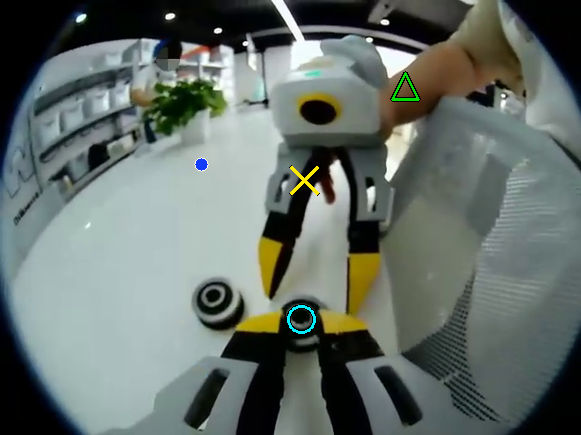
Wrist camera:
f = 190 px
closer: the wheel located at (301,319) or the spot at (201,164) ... The wheel located at (301,319)
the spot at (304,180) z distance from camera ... 15.7 centimetres
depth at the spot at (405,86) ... 16.3 centimetres
